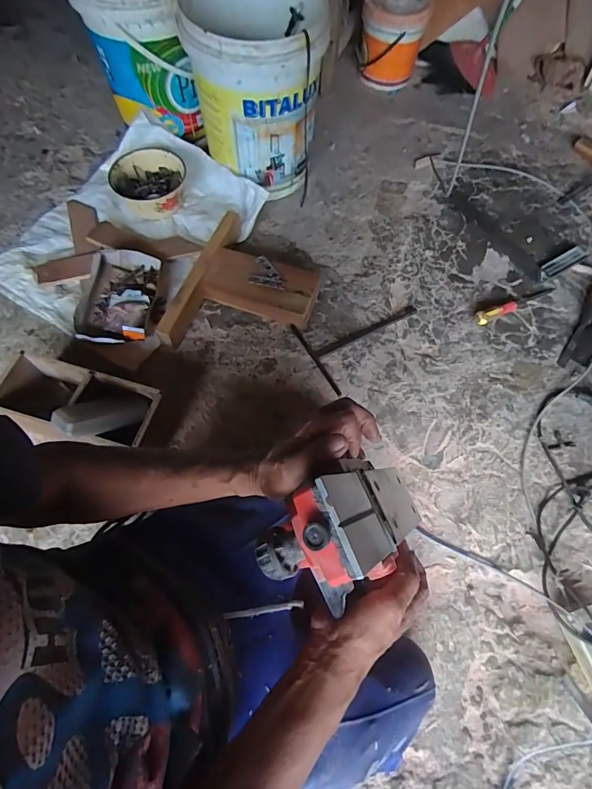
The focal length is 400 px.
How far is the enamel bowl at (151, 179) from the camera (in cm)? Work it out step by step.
Edges: (107, 175), (185, 175)
Real size parallel to the image plane ≈ 19.5 cm
Size in pixels = 185 − 107 = 78 px
Depth = focal length × real size ÷ size in pixels = 400 × 19.5 ÷ 78 = 100.0 cm
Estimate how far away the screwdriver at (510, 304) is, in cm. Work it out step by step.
Edges: (474, 320), (554, 288)
Real size parallel to the image plane ≈ 20.1 cm
Size in pixels = √((554 − 474)² + (320 − 288)²) = 86 px
Depth = focal length × real size ÷ size in pixels = 400 × 20.1 ÷ 86 = 93.5 cm
